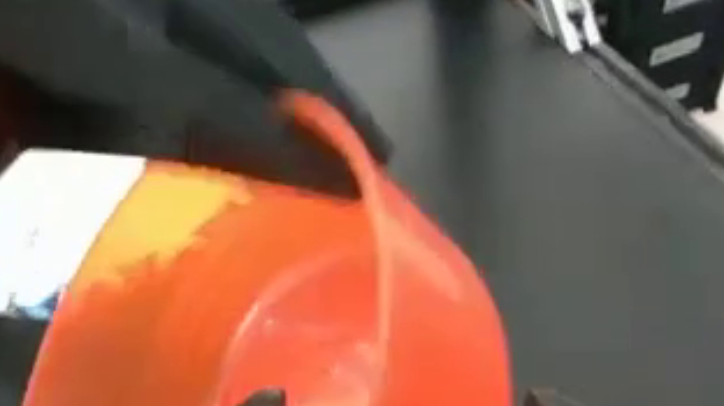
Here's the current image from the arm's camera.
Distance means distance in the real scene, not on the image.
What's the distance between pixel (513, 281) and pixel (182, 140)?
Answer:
about 191 millimetres
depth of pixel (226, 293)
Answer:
about 190 millimetres
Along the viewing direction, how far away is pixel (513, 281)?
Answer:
about 296 millimetres
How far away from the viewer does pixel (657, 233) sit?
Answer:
about 309 millimetres
